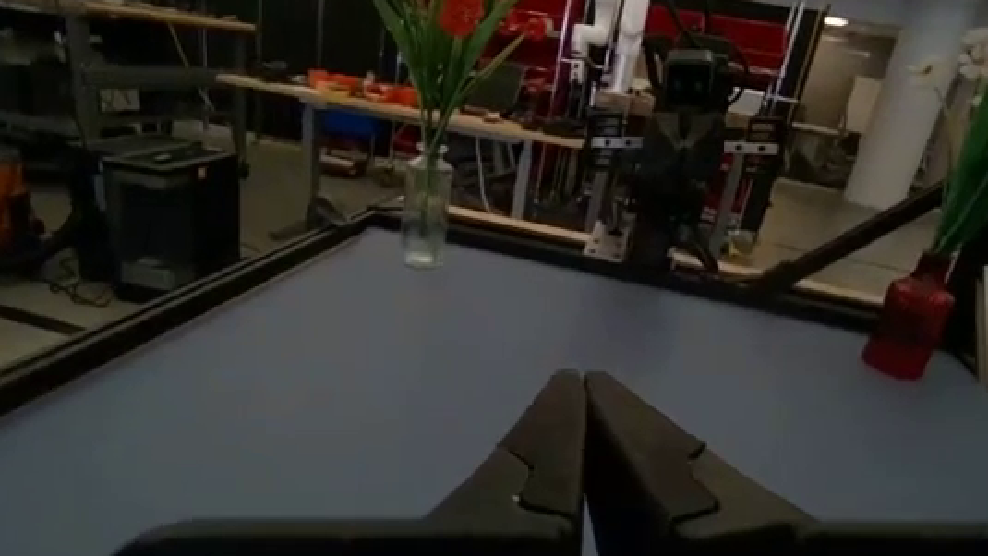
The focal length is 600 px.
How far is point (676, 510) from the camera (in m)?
0.061
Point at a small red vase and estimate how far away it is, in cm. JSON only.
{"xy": [911, 322], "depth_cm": 58.7}
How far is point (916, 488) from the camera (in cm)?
41.8
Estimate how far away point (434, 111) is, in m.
0.610
